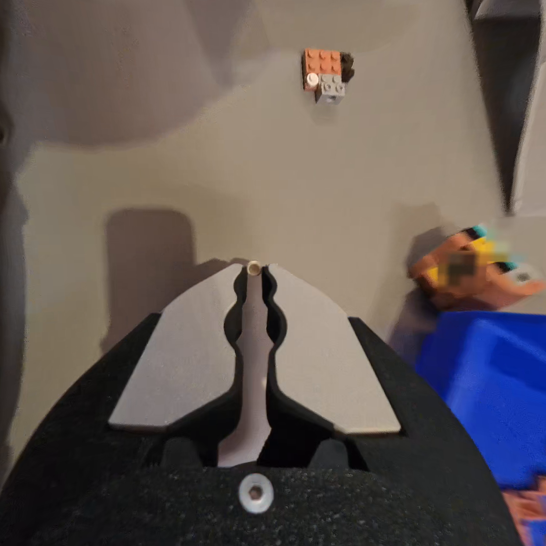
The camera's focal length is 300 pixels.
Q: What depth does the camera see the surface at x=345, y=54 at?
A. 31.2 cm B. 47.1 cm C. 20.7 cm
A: C
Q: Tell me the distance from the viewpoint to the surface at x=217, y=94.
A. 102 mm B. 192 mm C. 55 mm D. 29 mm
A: B
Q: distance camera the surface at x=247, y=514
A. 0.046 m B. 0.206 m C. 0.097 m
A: A
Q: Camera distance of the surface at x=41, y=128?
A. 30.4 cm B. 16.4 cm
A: B
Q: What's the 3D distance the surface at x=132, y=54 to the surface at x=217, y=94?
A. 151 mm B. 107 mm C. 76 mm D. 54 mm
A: D
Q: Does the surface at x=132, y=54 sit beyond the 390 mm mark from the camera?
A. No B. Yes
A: A
